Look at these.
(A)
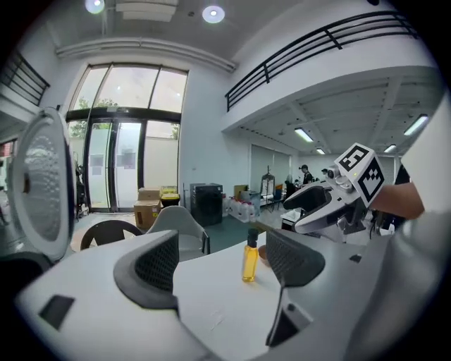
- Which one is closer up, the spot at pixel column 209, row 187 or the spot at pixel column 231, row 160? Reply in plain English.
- When the spot at pixel column 209, row 187 and the spot at pixel column 231, row 160 are compared by distance to the camera, the closer is the spot at pixel column 209, row 187.
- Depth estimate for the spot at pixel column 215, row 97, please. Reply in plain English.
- From the lens, the spot at pixel column 215, row 97 is about 3.37 m away.
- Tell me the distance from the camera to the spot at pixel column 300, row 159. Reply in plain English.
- From the viewpoint of this photo, the spot at pixel column 300, row 159 is 6.00 m away.
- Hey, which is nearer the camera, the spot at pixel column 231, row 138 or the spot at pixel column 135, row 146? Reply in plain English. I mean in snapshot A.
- Of the spot at pixel column 135, row 146 and the spot at pixel column 231, row 138, the one nearer the lens is the spot at pixel column 135, row 146.
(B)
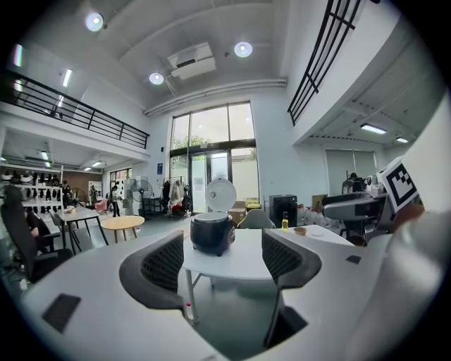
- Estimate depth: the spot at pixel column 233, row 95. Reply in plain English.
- Relative to the camera, the spot at pixel column 233, row 95 sits at a depth of 4.19 m.
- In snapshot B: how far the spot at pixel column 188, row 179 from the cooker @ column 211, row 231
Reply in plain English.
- The vector from the spot at pixel column 188, row 179 to the cooker @ column 211, row 231 has a length of 4.46 m.
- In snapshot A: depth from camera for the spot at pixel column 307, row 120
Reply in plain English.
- The distance from the camera to the spot at pixel column 307, row 120 is 2.27 m.
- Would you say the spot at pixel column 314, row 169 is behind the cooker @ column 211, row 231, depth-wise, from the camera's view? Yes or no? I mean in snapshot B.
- yes
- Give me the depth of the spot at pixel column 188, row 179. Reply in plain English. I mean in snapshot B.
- The spot at pixel column 188, row 179 sits 4.74 m from the camera.
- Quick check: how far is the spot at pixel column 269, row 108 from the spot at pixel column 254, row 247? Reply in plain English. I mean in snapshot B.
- A string stretched from the spot at pixel column 269, row 108 to the spot at pixel column 254, row 247 would measure 4.96 m.
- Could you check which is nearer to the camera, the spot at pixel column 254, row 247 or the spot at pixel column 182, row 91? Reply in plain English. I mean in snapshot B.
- In the depth comparison of the spot at pixel column 254, row 247 and the spot at pixel column 182, row 91, the closer one is the spot at pixel column 254, row 247.
